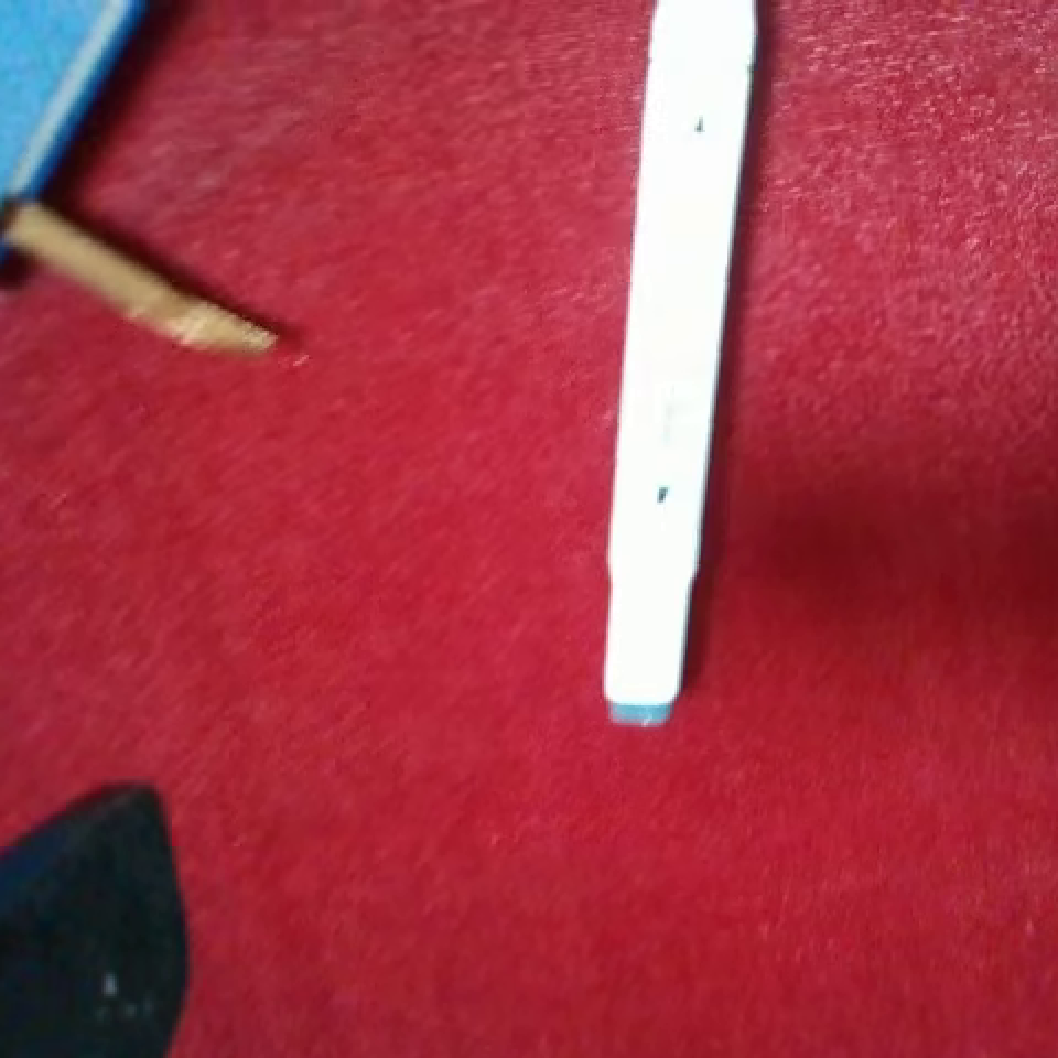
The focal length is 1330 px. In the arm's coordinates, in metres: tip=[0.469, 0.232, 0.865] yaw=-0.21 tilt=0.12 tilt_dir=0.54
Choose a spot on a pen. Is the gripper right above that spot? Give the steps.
Pen: pixel (671, 355)
Where the gripper would land: (635, 492)
Offset right in the picture: about 0.007 m
Offset up in the picture: about 0.024 m
Picture right, in the arm's axes = (cos(yaw), sin(yaw)) = (cos(-0.21), sin(-0.21)) = (0.978, -0.208)
Picture up, in the arm's axes = (-sin(yaw), cos(yaw)) = (0.208, 0.978)
Move = offset right * picture right + offset up * picture up = 0.007 * (0.978, -0.208) + 0.024 * (0.208, 0.978) = (0.012, 0.022) m
Target = tip + move = (0.469, 0.232) + (0.012, 0.022) = (0.481, 0.254) m
Length of the move = sqrt(0.012^2 + 0.022^2) = 0.025 m
Lined up (within 0.02 m)? 0.025 >= 0.02, so no
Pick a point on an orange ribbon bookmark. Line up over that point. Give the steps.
Orange ribbon bookmark: pixel (148, 298)
Where the gripper would land: (635, 492)
Offset right in the picture: about -0.078 m
Offset up in the picture: about 0.035 m
Picture right, in the arm's axes = (cos(yaw), sin(yaw)) = (cos(-0.21), sin(-0.21)) = (0.978, -0.208)
Picture up, in the arm's axes = (-sin(yaw), cos(yaw)) = (0.208, 0.978)
Move = offset right * picture right + offset up * picture up = -0.078 * (0.978, -0.208) + 0.035 * (0.208, 0.978) = (-0.069, 0.050) m
Target = tip + move = (0.469, 0.232) + (-0.069, 0.050) = (0.400, 0.282) m
Length of the move = sqrt((-0.069)^2 + 0.050^2) = 0.085 m
Lined up already (within 0.02 m)? 0.085 >= 0.02, so no
